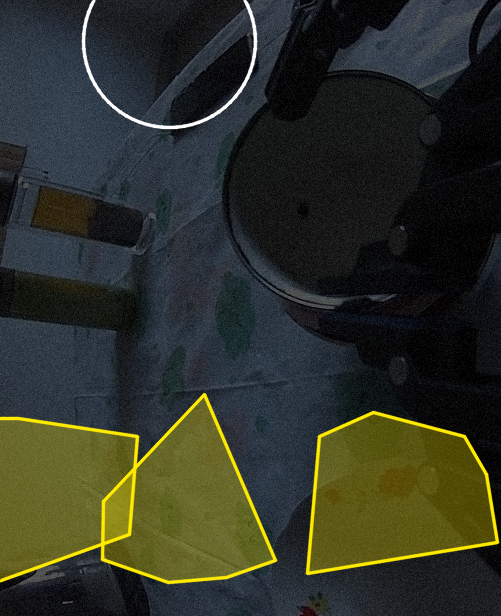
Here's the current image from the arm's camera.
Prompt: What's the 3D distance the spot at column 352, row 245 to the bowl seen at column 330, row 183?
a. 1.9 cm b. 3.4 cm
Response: b. 3.4 cm

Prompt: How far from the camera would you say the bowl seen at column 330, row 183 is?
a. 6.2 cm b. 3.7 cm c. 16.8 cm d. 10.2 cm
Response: c. 16.8 cm

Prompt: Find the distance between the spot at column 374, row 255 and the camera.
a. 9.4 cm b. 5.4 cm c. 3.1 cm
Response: a. 9.4 cm

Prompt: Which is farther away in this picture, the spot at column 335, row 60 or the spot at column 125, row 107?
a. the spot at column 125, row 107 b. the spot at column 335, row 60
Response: a. the spot at column 125, row 107

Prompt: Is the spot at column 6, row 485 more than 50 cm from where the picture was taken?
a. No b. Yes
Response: b. Yes

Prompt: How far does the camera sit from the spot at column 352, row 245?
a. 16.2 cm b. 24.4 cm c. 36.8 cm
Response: a. 16.2 cm

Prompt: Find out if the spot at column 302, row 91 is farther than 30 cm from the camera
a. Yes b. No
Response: b. No

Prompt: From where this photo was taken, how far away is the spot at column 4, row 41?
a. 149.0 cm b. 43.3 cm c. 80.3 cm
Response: a. 149.0 cm

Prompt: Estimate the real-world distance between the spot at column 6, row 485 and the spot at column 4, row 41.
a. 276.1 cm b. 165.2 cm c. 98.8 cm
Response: a. 276.1 cm

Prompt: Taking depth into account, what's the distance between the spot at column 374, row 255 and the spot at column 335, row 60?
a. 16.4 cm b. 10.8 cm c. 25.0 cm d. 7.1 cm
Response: c. 25.0 cm

